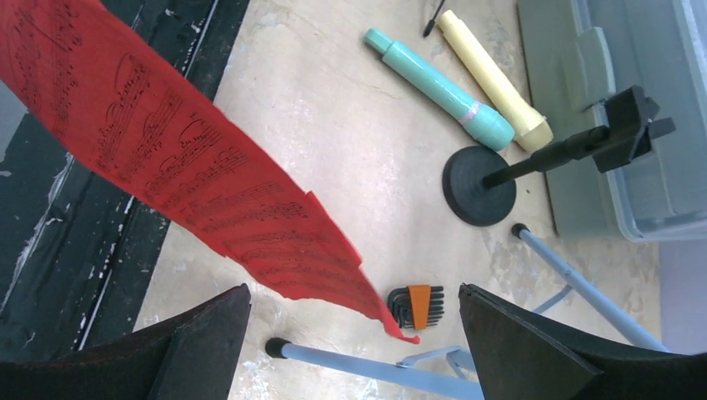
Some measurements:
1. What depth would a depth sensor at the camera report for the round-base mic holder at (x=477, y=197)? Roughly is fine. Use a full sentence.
Measured from the camera, the round-base mic holder at (x=477, y=197) is 467 mm away.
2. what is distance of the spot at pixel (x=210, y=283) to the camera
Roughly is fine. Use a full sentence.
The distance between the lens and the spot at pixel (x=210, y=283) is 366 mm.
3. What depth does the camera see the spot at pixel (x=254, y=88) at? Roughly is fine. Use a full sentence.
The spot at pixel (x=254, y=88) sits 423 mm from the camera.
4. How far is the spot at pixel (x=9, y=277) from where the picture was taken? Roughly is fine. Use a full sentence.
The spot at pixel (x=9, y=277) is at a depth of 310 mm.
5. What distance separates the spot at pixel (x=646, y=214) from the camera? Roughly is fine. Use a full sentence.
The estimated depth of the spot at pixel (x=646, y=214) from the camera is 404 mm.
